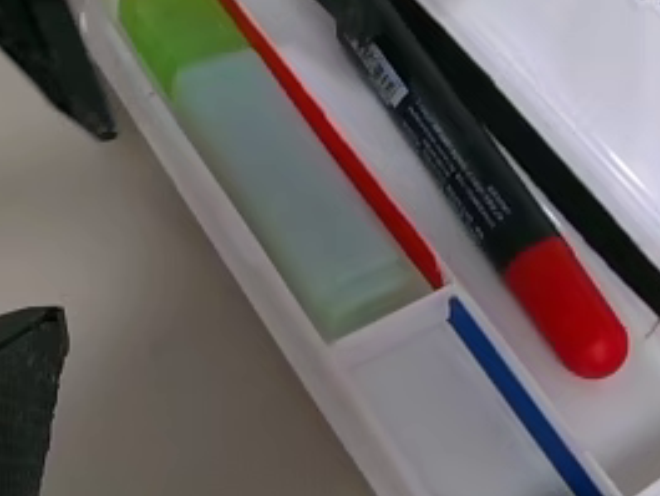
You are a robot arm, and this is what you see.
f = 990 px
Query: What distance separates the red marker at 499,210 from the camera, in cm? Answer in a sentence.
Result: From where the picture was taken, the red marker at 499,210 is about 24.0 centimeters away.
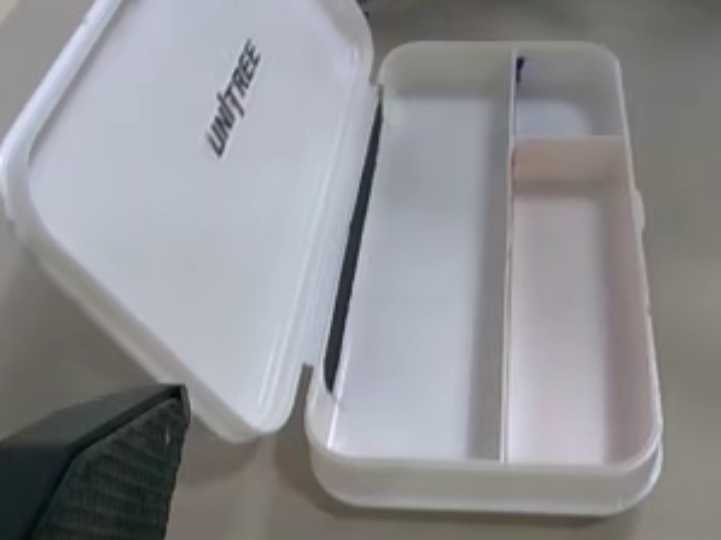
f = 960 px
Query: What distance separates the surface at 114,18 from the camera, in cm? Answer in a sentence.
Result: From where the picture was taken, the surface at 114,18 is about 23.2 centimeters away.
